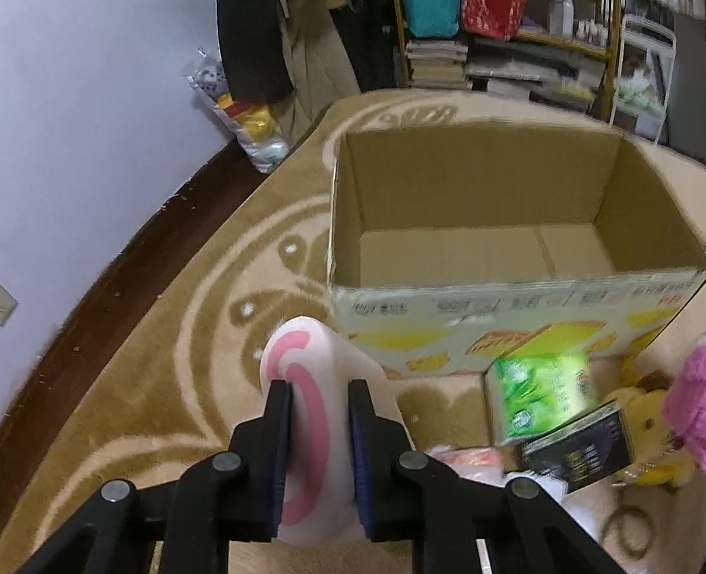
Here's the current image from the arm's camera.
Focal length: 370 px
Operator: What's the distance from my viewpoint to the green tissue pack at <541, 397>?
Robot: 201 millimetres
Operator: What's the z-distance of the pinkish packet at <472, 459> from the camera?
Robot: 196 millimetres
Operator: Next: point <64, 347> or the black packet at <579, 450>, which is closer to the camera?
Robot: The black packet at <579, 450>
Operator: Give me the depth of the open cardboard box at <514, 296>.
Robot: 164 millimetres
